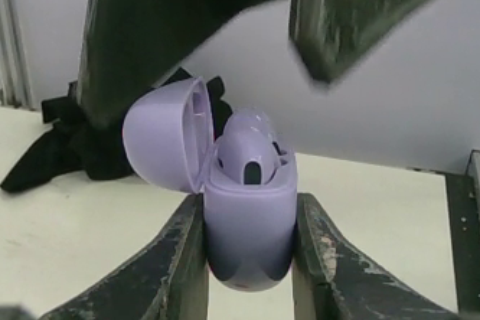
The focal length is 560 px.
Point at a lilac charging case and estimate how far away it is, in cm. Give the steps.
Position in the image: (245, 176)
Edges: (158, 89), (290, 262)
Span in the image = sqrt((290 - 158)**2 + (262 - 89)**2) = 218 px
Real span ~ 4.8 cm
Distance = focal length * real span / span in the image = 560 * 4.8 / 218 = 12.3 cm
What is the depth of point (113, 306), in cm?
7.8
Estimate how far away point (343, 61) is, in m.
0.109
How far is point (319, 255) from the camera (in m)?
0.099
